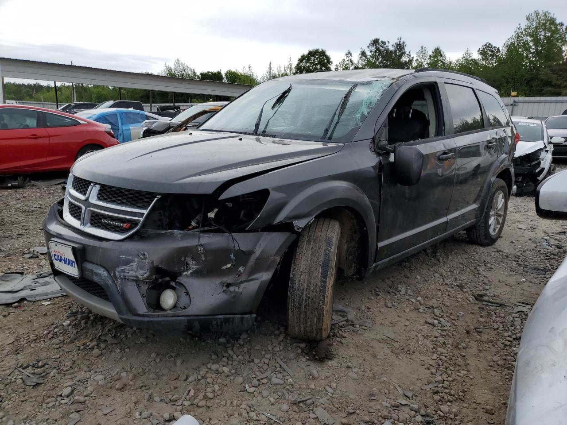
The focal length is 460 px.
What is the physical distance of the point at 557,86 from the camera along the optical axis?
4950cm

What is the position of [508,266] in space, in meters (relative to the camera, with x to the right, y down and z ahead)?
(2.25, 0.54, 4.57)

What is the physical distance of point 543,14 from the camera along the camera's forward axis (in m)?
59.2

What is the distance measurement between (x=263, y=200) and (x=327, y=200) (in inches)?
16.6

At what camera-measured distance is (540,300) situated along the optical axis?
2.01m

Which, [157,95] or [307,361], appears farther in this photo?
[157,95]

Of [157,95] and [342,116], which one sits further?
[157,95]

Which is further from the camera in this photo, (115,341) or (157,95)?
(157,95)

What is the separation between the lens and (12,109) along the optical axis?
8047 millimetres

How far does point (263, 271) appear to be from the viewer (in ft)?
7.98

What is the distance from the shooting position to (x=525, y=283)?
4.12 meters

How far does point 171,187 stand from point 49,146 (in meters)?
7.03

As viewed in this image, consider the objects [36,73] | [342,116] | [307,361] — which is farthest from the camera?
[36,73]

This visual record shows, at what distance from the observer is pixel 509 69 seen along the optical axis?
59.6 meters

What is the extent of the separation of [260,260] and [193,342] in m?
0.85

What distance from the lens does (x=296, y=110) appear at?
3.47m

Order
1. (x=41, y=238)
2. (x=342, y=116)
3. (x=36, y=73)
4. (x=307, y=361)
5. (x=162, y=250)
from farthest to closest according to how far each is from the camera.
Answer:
(x=36, y=73) → (x=41, y=238) → (x=342, y=116) → (x=307, y=361) → (x=162, y=250)

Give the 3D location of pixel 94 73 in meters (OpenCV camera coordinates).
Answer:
(-10.64, -7.82, 25.81)

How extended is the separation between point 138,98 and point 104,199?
6290cm

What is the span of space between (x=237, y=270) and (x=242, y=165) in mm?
572

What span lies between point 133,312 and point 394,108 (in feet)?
7.73

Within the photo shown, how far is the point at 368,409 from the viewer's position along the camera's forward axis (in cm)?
236

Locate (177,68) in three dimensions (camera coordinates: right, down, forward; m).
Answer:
(-15.46, -21.04, 67.06)
